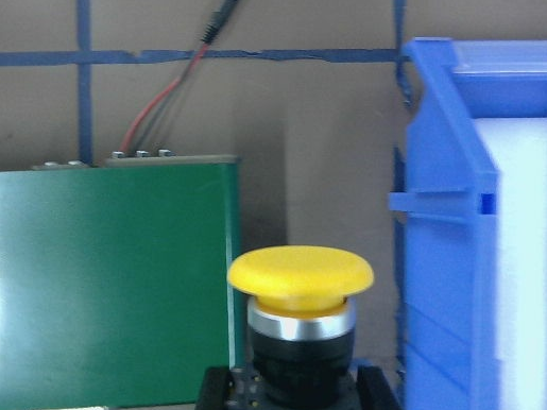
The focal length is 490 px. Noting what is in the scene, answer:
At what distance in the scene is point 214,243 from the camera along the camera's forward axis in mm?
305

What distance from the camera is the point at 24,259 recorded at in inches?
11.64

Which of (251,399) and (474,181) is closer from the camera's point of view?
(251,399)

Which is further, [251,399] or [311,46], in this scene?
[311,46]

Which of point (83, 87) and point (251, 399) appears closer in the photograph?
point (251, 399)

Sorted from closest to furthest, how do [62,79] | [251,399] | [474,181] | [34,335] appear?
[251,399]
[474,181]
[34,335]
[62,79]

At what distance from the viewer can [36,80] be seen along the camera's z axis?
359 mm

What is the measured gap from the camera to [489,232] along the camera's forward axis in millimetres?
245

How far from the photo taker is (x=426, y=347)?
340 millimetres

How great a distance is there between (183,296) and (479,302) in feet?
0.552

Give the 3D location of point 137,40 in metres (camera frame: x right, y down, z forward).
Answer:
(-0.100, -0.121, 0.365)

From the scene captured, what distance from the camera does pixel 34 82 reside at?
1.179 ft

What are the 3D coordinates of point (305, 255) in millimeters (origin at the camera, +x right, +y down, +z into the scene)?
(10, 16, 153)

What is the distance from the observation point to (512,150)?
36.1cm

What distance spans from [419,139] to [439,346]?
138mm

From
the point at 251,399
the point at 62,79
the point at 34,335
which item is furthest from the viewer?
the point at 62,79

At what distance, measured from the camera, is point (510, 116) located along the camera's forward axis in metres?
0.359

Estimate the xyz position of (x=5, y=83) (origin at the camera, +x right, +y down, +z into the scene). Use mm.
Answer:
(-196, -89, 358)

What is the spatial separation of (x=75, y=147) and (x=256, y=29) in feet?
0.525

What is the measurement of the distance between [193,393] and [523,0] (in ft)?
1.228

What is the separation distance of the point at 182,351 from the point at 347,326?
0.190m

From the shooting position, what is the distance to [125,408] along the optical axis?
29.9 cm

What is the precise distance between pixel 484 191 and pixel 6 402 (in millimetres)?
300
